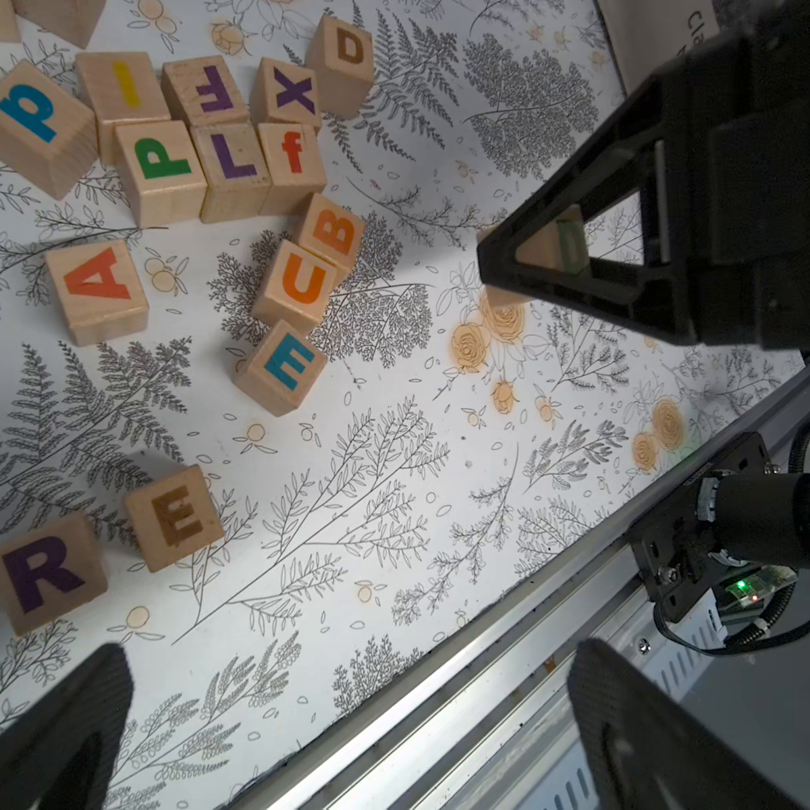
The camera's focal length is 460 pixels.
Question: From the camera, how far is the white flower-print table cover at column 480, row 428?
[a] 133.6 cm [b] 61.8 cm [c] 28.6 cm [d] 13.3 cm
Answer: [c]

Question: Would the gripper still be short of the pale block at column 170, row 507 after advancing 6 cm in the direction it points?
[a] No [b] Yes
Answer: [b]

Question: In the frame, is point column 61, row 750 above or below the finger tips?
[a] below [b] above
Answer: [a]

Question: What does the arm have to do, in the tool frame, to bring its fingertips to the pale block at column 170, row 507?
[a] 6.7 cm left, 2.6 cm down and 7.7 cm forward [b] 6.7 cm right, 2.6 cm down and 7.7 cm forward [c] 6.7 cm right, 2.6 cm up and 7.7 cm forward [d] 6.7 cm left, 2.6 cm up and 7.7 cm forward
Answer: [a]

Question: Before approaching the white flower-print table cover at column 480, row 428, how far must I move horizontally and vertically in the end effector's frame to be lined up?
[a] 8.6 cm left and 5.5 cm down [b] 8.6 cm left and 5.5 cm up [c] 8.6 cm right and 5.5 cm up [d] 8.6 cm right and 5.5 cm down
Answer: [d]

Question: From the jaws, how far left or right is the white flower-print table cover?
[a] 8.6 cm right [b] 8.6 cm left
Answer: [a]

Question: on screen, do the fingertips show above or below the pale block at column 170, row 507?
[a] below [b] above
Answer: [a]

